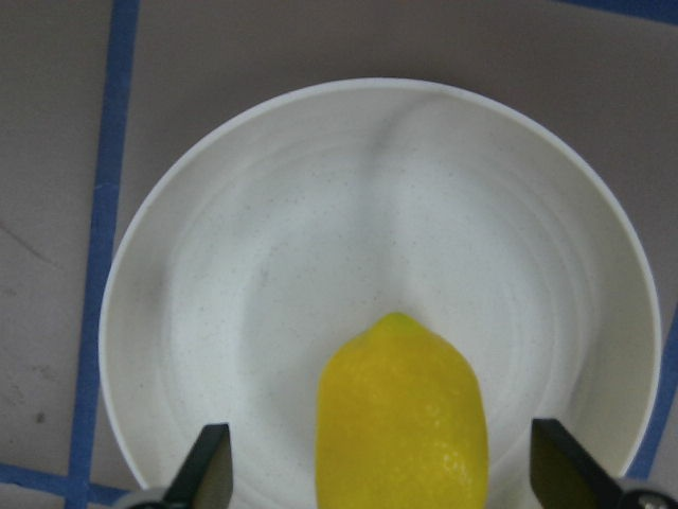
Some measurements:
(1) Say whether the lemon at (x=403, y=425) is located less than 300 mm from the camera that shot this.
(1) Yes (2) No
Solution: 1
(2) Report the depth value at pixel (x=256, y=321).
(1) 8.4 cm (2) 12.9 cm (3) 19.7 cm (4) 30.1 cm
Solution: 3
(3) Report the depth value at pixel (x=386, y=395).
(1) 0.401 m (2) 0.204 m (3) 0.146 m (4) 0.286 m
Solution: 3
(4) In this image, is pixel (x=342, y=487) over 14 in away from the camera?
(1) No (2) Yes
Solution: 1
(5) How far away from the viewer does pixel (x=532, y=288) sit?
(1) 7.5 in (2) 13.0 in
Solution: 1
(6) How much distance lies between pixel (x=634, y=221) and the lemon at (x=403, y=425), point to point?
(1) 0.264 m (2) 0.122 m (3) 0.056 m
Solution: 2
